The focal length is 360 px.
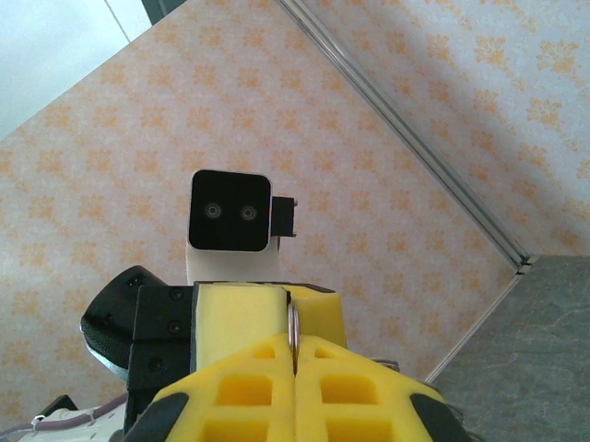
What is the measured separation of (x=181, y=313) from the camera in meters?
0.17

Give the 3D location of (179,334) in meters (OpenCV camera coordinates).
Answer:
(-0.055, 0.054, 0.165)

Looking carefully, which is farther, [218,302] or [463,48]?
[463,48]

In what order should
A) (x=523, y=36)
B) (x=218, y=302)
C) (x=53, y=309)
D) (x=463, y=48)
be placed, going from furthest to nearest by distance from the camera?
(x=53, y=309) → (x=463, y=48) → (x=523, y=36) → (x=218, y=302)

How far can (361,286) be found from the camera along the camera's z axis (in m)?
0.80

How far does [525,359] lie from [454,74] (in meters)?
0.49

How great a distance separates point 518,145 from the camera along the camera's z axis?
0.62 metres

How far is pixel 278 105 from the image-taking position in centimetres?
80.4

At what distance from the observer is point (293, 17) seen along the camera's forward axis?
2.681 ft

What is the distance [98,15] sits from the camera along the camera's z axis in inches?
83.81

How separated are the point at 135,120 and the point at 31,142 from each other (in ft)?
0.68

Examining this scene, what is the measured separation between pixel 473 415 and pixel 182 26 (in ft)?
3.07

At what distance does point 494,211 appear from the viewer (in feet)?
2.65

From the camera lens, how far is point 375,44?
0.72 m

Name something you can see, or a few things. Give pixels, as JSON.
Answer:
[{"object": "thin pale wire keyring", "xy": [291, 322]}]

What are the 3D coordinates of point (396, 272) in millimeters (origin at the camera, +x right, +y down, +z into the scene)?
(221, 122, 810)

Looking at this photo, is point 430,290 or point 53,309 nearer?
point 53,309

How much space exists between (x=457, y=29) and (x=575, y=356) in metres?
0.52
